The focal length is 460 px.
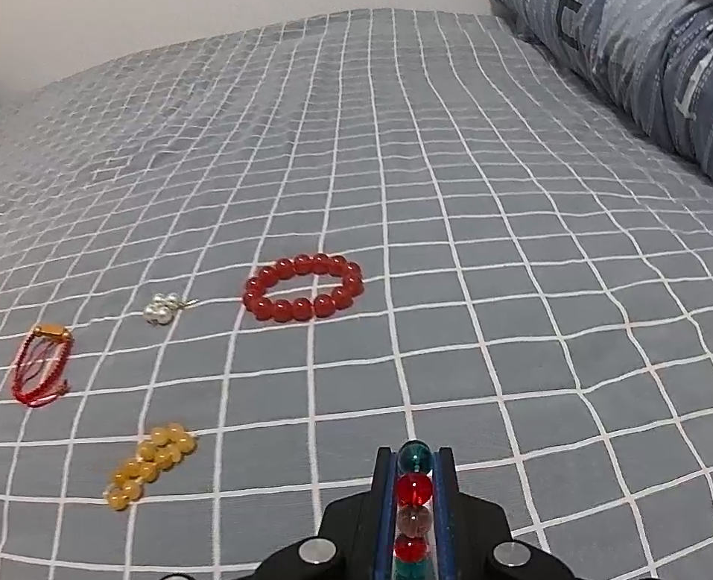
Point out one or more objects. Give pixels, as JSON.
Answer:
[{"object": "multicoloured bead bracelet", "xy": [413, 514]}]

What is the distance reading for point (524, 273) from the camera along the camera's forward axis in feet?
1.009

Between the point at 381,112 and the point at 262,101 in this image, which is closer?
the point at 381,112

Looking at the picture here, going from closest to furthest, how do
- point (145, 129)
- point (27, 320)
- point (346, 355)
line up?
point (346, 355) < point (27, 320) < point (145, 129)

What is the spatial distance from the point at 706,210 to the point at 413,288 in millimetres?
335

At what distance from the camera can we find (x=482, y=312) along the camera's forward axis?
28.0cm

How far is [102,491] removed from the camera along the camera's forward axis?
0.203 meters

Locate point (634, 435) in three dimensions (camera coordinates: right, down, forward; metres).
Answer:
(0.146, 0.074, 0.201)

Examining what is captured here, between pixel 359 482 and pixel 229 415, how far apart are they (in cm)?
8.2

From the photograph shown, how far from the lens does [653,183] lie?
16.60 inches

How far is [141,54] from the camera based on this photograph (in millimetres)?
959

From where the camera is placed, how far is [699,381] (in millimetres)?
216

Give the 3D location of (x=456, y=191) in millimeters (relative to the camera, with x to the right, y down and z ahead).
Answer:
(90, -93, 413)

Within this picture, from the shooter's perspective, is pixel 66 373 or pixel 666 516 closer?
pixel 666 516

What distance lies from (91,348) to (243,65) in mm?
740

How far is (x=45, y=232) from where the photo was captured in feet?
1.506

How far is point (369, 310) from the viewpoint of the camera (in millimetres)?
292

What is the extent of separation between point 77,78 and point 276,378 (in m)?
1.151
